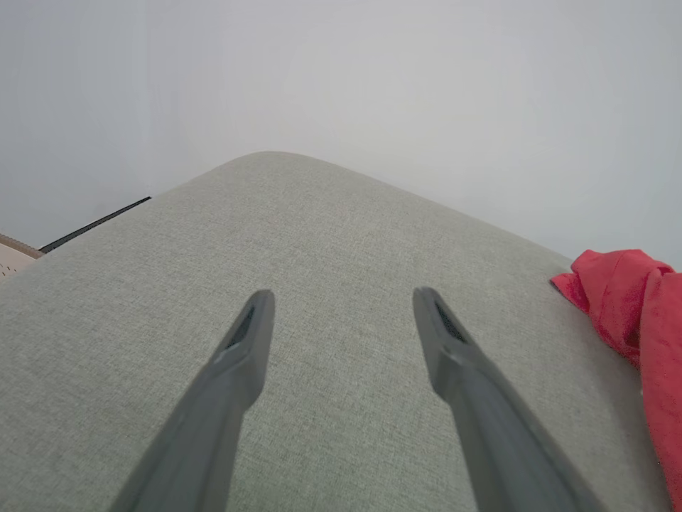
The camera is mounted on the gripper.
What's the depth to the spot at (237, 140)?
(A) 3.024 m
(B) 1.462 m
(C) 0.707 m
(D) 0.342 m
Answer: C
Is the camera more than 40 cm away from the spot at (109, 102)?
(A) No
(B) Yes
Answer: B
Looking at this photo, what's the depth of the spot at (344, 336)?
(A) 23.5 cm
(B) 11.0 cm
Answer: A
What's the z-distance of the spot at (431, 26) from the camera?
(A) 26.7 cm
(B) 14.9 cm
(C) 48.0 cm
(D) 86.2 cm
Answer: C
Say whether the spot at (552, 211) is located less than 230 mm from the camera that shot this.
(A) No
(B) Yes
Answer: A
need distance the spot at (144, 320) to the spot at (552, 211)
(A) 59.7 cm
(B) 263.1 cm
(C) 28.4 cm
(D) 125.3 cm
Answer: A
